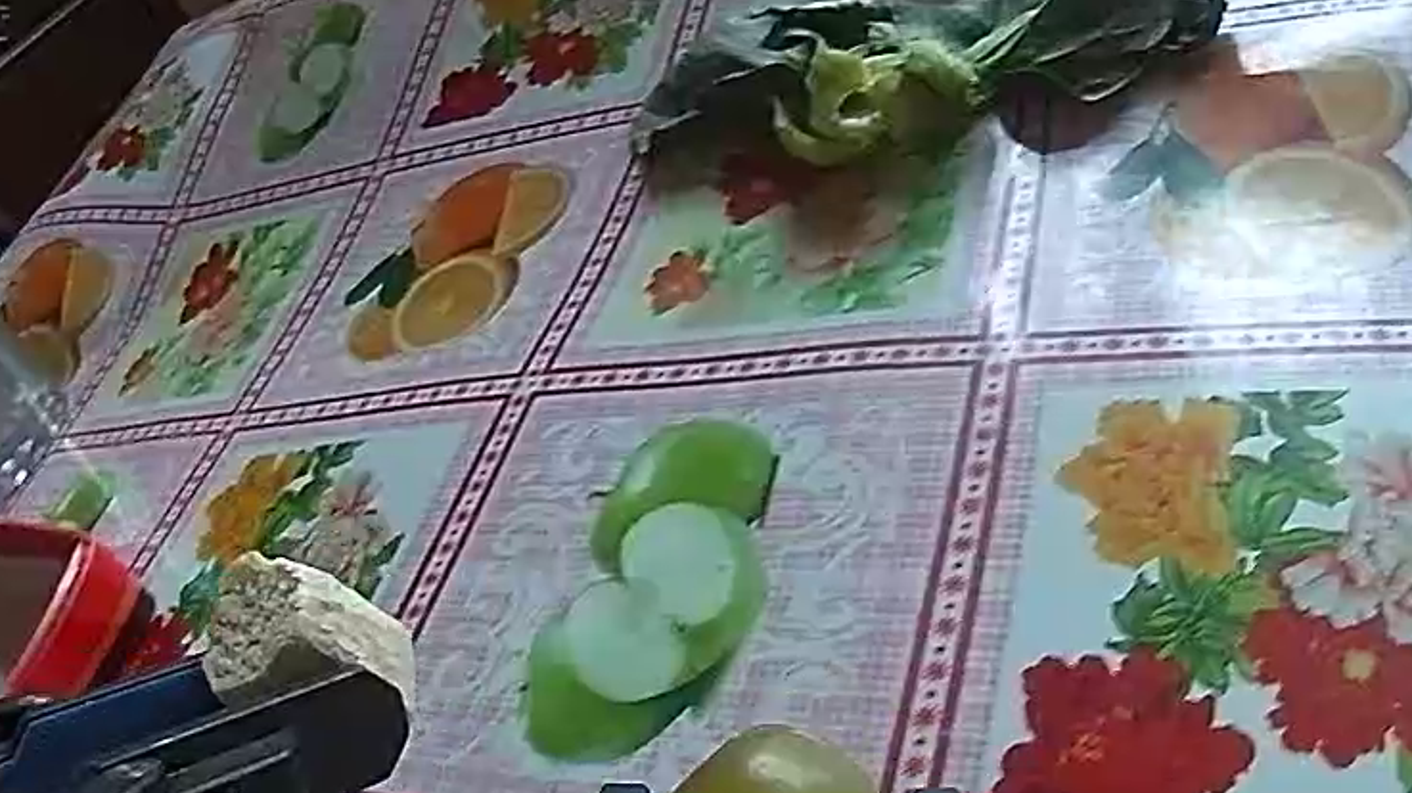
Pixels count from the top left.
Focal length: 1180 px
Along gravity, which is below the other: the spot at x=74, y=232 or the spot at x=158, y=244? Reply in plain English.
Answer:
Of the spot at x=74, y=232 and the spot at x=158, y=244, the spot at x=158, y=244 is lower.
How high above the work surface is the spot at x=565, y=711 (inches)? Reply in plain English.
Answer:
The spot at x=565, y=711 is 0.0 in above the work surface.
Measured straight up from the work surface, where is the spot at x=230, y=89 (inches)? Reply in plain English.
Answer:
Measured up from the work surface, the spot at x=230, y=89 is at 1.7 in.
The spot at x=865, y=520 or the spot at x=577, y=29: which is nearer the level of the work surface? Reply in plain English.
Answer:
Of the spot at x=865, y=520 and the spot at x=577, y=29, the spot at x=865, y=520 is lower.
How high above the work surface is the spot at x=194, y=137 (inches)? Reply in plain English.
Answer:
Measured up from the work surface, the spot at x=194, y=137 is at 1.5 in.
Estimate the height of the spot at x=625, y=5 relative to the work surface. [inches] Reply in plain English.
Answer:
Measured up from the work surface, the spot at x=625, y=5 is at 1.1 in.
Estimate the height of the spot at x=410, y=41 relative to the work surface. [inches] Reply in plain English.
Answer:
Measured up from the work surface, the spot at x=410, y=41 is at 1.4 in.
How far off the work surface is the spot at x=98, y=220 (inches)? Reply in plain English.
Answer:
The spot at x=98, y=220 is 1.3 in above the work surface.
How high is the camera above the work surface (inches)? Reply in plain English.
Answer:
The lens's height over the work surface is 6.6 in.
